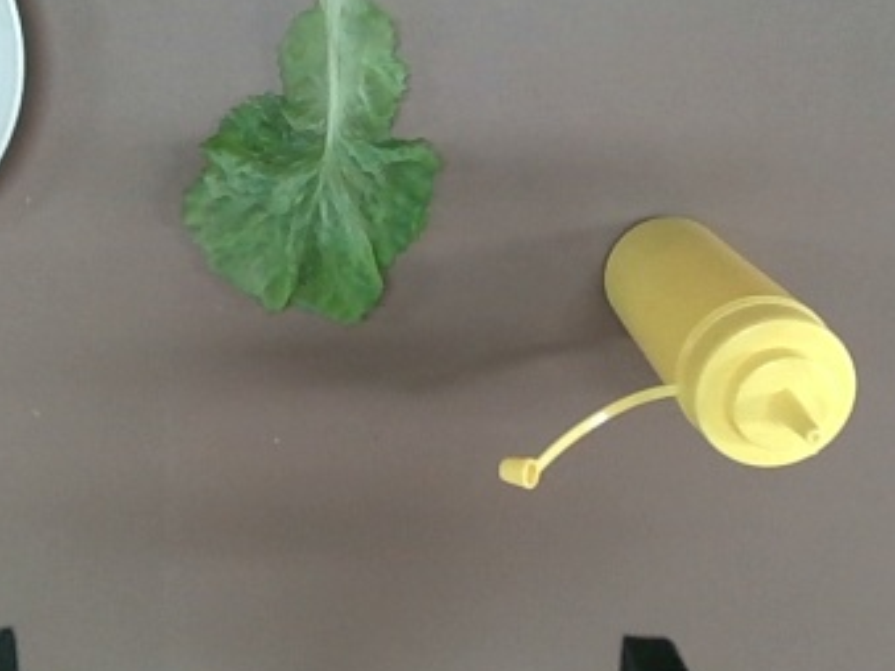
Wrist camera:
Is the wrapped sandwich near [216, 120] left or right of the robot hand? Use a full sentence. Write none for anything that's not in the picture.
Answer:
none
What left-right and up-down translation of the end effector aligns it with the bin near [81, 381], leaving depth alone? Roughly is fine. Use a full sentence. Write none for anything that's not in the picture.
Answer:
none
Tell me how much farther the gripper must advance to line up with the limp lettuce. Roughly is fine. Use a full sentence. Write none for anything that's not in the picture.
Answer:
Measured along the approach axis, the fingertips are short of the limp lettuce by 0.35 m.
